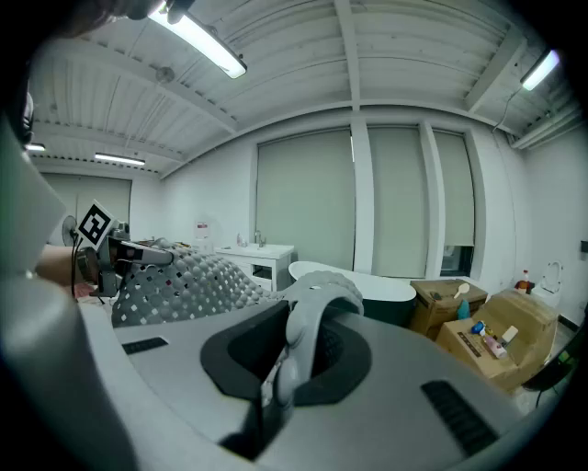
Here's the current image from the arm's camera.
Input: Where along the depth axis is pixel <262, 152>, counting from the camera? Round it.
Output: Roughly 2.2 m.
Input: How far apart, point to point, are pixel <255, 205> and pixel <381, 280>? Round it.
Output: Somewhere around 2.1 m.
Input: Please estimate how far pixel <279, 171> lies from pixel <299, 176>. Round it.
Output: Best guess: 0.3 m.
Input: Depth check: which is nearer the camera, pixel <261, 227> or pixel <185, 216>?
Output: That's pixel <261, 227>.
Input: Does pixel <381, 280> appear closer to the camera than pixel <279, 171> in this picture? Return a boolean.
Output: true
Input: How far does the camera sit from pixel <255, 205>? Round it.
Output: Roughly 2.3 m from the viewpoint.
